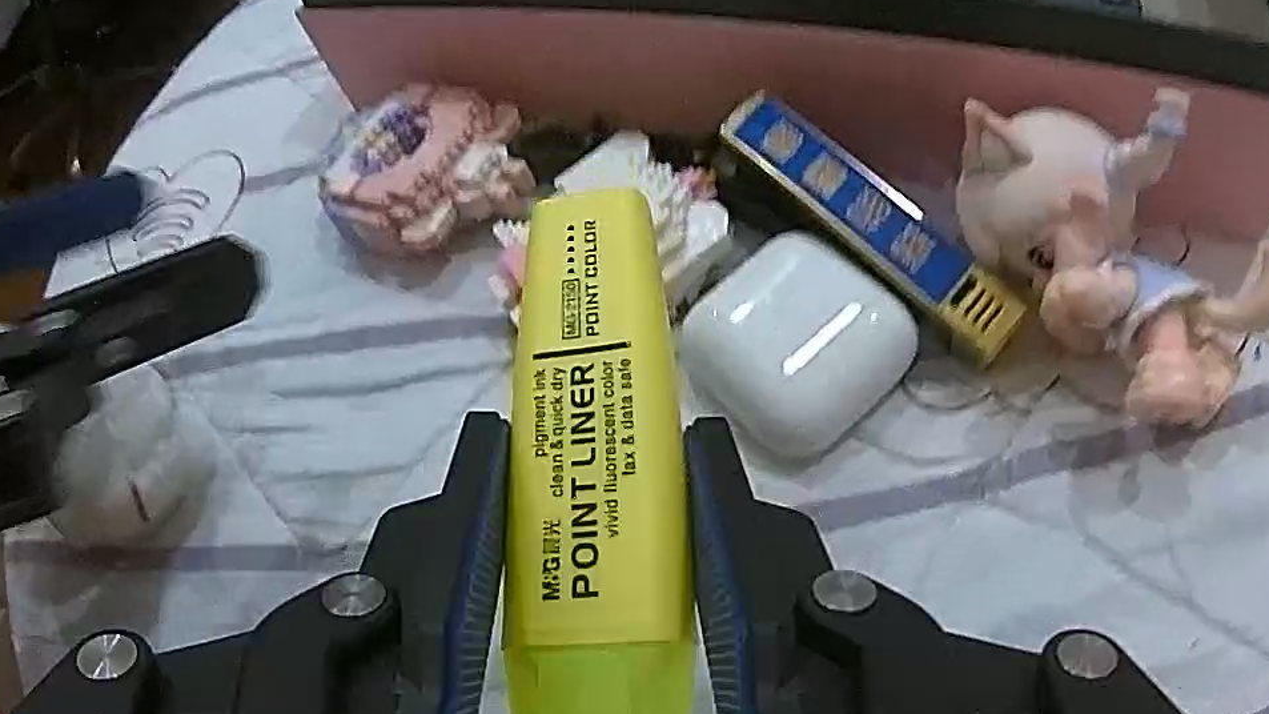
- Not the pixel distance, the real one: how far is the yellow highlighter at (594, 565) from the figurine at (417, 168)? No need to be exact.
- As the crow flies, the yellow highlighter at (594, 565) to the figurine at (417, 168) is 13 cm.
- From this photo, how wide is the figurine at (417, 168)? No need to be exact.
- The figurine at (417, 168) has a width of 6 cm.
